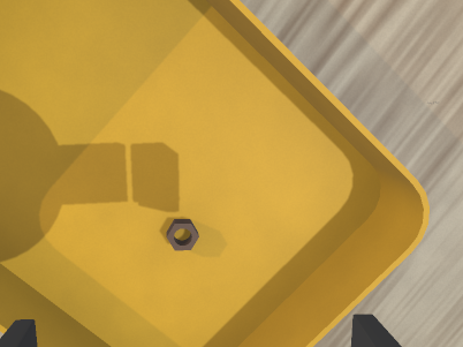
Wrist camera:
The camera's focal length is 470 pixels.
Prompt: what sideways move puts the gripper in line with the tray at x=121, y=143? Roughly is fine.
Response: left 3cm

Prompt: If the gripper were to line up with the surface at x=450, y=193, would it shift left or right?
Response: right

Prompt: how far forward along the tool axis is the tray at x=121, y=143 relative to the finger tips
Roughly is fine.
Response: 9cm

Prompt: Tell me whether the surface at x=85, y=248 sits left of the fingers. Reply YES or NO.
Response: YES

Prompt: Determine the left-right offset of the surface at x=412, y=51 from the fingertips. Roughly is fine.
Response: right 10cm

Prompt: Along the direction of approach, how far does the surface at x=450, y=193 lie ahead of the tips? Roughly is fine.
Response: 11cm

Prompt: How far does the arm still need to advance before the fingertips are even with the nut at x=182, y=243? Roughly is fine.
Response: 9cm

